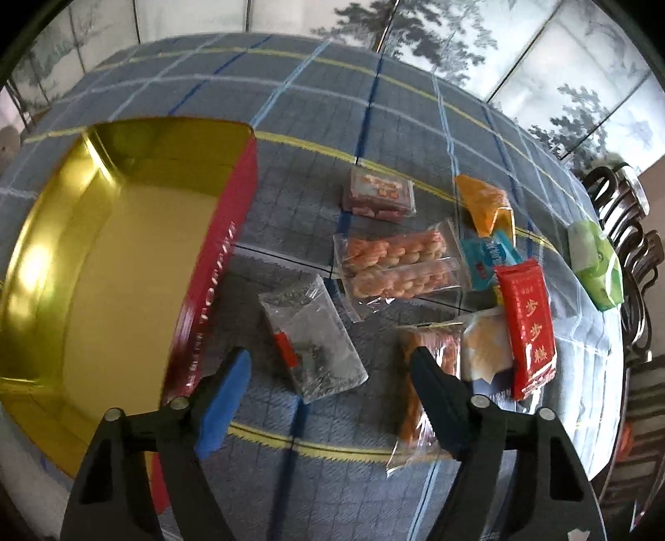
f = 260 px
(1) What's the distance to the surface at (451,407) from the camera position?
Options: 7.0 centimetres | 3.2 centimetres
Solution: 7.0 centimetres
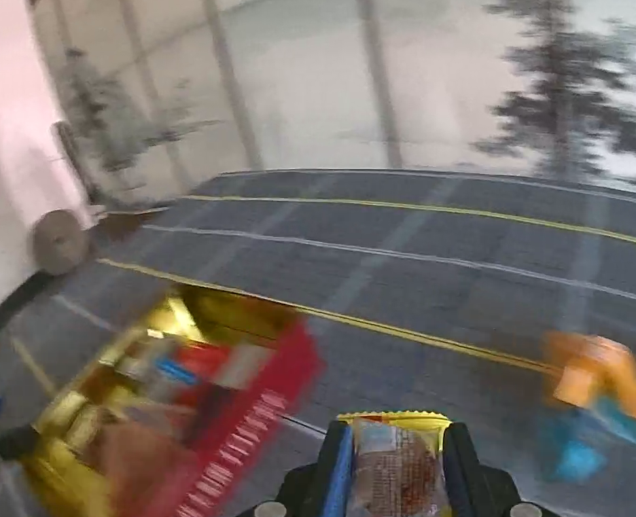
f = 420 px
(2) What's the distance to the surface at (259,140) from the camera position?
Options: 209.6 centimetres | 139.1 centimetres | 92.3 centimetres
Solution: 139.1 centimetres
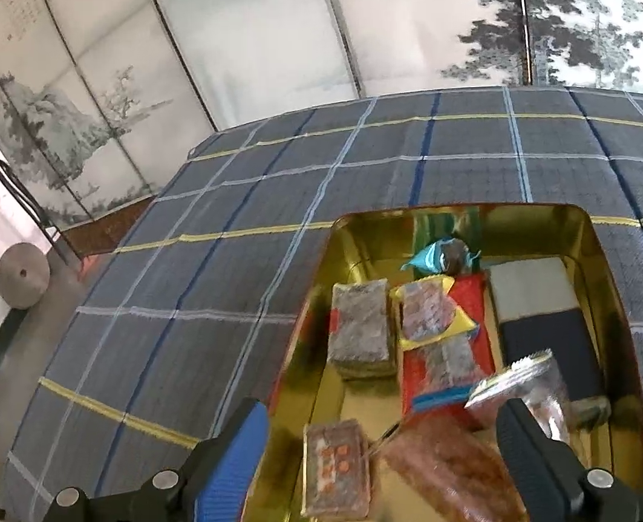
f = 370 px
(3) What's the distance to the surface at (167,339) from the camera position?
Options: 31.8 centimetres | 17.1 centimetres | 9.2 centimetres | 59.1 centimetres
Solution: 31.8 centimetres
